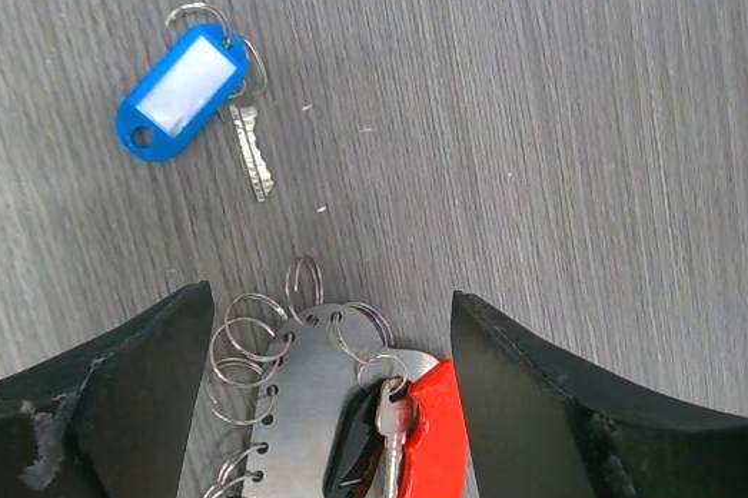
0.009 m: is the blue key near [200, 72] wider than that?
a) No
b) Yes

b

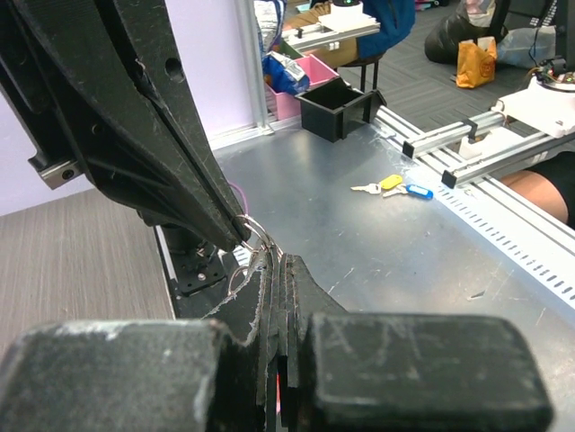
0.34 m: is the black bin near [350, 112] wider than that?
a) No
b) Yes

a

